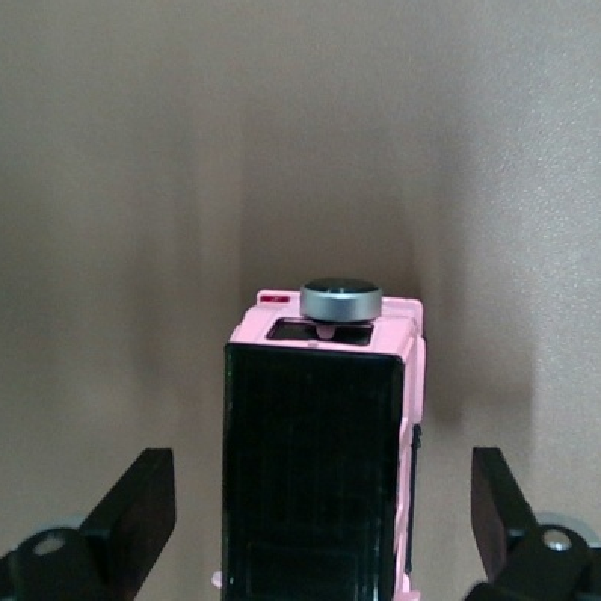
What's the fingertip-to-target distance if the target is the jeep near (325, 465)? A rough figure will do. ~0.04 m.
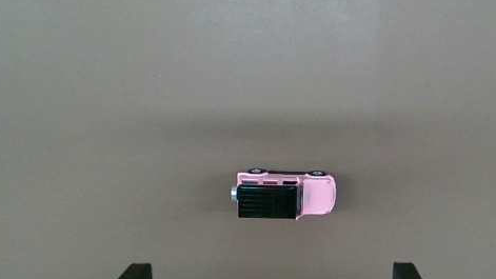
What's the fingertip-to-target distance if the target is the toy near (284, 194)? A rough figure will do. ~0.32 m.
